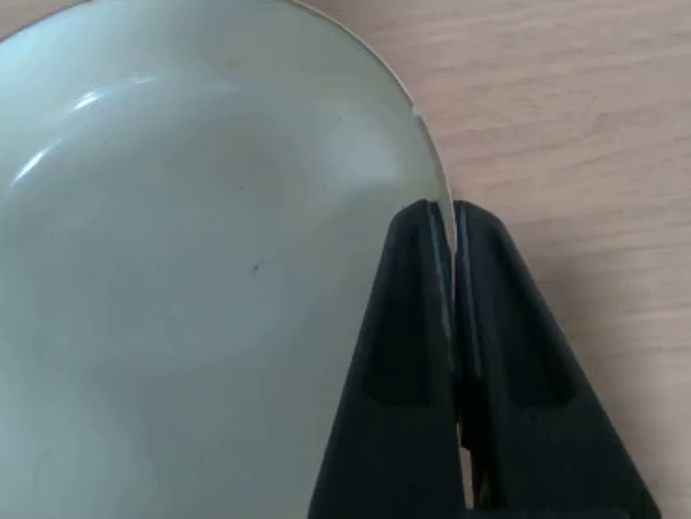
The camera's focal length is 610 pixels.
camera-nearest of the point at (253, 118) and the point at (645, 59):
The point at (645, 59)
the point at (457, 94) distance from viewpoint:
166 mm
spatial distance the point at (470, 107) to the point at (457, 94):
6 mm
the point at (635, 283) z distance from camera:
139 mm
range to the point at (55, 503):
168 mm
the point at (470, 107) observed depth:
163 mm
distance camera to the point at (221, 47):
178 mm
